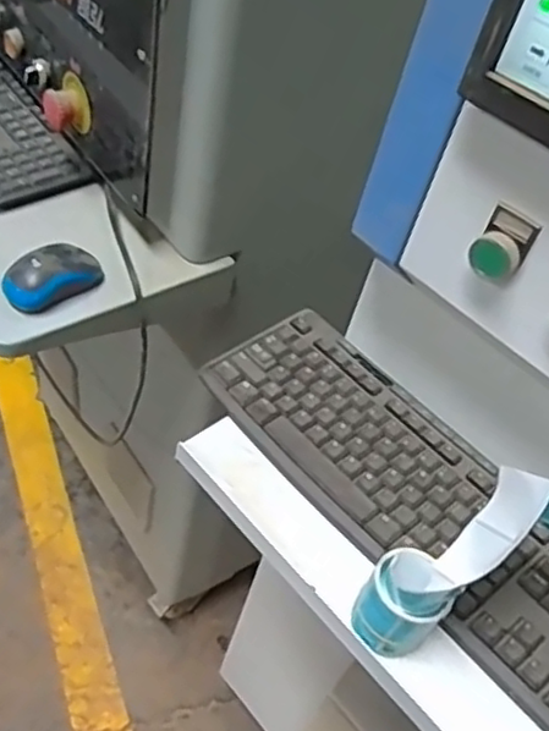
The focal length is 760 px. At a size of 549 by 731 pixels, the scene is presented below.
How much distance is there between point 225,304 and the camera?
0.830 meters

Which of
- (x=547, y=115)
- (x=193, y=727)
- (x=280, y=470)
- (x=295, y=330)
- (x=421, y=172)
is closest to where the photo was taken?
(x=547, y=115)

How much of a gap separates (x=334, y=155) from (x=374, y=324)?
17.2cm

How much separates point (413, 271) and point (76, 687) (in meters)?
1.248

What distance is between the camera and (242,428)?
2.144ft

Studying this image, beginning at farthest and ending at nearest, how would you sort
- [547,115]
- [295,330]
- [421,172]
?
[295,330]
[421,172]
[547,115]

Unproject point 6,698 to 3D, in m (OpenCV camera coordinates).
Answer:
(-0.534, 0.665, 1.451)

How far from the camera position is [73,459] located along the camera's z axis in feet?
5.951

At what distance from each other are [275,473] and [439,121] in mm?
294

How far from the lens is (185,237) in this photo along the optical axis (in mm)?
761

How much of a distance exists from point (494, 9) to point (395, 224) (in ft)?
0.543

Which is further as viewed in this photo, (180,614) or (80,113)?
(180,614)

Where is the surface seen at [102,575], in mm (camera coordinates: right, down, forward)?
(-390, 472, 1670)

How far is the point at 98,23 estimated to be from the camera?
0.675 meters

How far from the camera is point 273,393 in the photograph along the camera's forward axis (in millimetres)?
674

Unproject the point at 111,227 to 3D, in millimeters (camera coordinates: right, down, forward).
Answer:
(-170, -143, 778)

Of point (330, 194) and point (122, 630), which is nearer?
point (330, 194)

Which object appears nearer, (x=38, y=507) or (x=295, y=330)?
(x=295, y=330)

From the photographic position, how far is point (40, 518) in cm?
170.8

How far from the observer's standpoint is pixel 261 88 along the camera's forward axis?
2.137 feet

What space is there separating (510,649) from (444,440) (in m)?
0.178

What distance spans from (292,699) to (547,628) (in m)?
0.771

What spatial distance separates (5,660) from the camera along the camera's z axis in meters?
1.493
